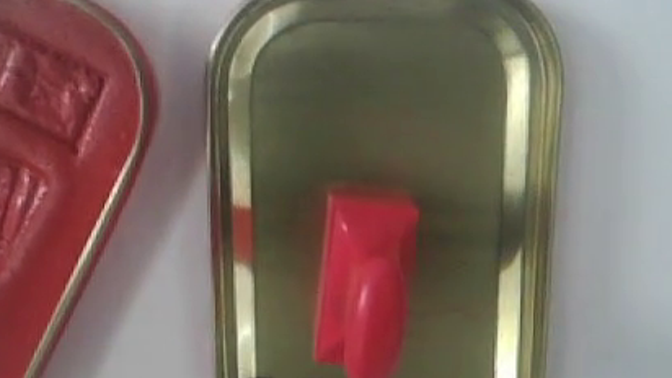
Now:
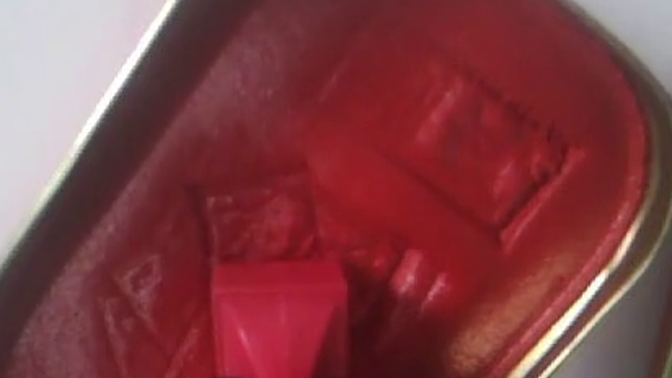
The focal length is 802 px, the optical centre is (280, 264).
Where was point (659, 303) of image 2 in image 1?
[203, 170]
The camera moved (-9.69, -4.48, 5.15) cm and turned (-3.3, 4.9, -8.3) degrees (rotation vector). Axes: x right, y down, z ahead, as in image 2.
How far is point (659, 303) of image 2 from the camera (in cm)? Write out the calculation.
Match in image 1: (203, 170)
Lens distortion: small
Without the rotation = (203, 170) rotated by (3.3, -4.9, 8.3) degrees = (150, 106)
Shift in x = 150 - 659 = -509 px
Pixels from centre = 150 - 280 = -130 px
Depth = (focal length * move right - pixels from centre * move ahead) / shift = (802 * (-9.69) - (-130) * 5.15) / (-509) = (-7771.38 - (-669.5)) / (-509) = -7101.88 / (-509) = 14.0 cm
